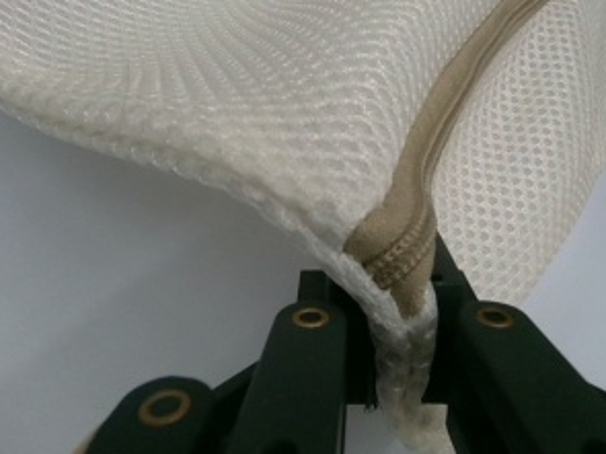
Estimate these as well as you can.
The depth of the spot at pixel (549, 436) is 4.6 cm.
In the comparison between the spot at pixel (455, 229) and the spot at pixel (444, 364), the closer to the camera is the spot at pixel (444, 364).
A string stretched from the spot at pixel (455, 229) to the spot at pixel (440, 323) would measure 4.8 cm.
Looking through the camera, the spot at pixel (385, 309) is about 7.6 cm away.
